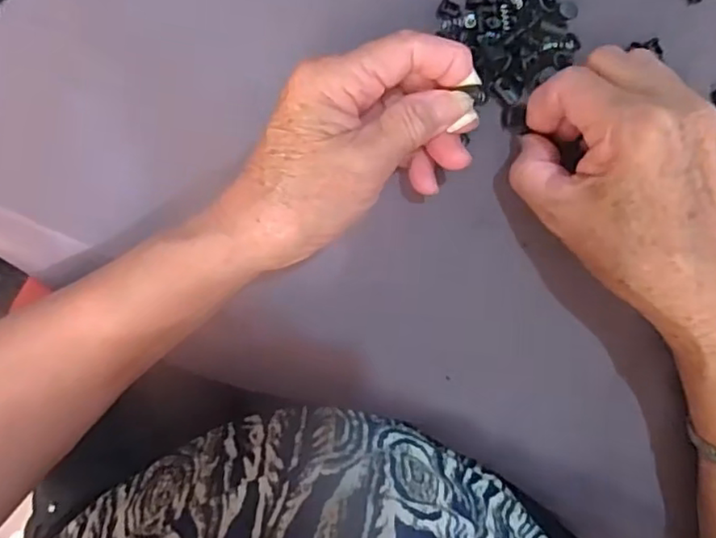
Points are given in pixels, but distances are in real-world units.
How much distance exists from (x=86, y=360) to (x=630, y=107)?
24.9 cm

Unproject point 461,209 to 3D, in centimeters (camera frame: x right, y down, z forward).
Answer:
(5.2, -3.1, 31.3)

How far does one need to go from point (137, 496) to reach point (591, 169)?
0.282m

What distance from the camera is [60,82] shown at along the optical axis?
0.307 metres

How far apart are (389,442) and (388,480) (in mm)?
27

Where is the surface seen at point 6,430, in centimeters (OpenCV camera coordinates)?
(-14.7, 6.7, 25.7)

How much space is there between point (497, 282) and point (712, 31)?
0.583ft

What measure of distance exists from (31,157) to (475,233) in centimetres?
23.2

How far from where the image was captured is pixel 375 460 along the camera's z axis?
1.047ft

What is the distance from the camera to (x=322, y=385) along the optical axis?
1.041 ft

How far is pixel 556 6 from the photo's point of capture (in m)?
0.300

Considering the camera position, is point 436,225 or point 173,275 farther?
point 436,225

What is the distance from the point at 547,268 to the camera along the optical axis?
31.6cm

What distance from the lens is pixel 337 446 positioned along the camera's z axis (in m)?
0.330

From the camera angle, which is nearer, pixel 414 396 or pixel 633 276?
pixel 633 276

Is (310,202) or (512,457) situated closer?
(310,202)

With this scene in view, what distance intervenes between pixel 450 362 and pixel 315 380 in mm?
69

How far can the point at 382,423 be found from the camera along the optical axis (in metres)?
0.351

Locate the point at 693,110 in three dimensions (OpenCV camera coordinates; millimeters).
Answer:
(132, -63, 241)

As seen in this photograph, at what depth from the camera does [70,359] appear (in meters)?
0.259

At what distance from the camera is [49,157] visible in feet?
1.009
